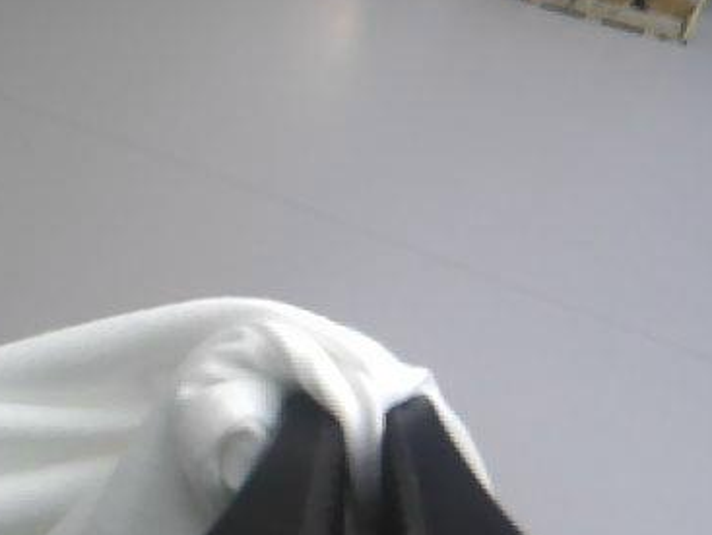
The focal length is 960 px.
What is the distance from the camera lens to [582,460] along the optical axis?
205.1 cm

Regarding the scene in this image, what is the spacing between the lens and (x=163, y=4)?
3426 millimetres

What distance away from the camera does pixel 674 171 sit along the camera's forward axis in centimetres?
334.5

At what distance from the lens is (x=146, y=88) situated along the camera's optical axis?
2.876 m

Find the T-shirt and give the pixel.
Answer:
[16, 510]

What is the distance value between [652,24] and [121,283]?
3190 mm

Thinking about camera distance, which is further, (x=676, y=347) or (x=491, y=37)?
(x=491, y=37)

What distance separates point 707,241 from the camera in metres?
2.992

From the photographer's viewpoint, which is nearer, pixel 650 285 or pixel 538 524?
pixel 538 524

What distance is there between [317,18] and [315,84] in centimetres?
60.4

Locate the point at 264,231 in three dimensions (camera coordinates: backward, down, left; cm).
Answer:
(-240.7, -9.1, 23.0)

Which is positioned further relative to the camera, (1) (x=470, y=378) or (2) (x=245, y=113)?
(2) (x=245, y=113)

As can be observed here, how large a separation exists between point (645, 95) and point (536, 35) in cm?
56.9

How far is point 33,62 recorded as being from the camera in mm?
2826

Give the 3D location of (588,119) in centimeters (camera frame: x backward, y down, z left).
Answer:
(-352.3, -54.9, -85.9)

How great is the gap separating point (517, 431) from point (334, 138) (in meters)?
1.202

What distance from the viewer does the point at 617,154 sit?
3.339 m

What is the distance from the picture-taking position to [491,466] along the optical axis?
1.955 metres
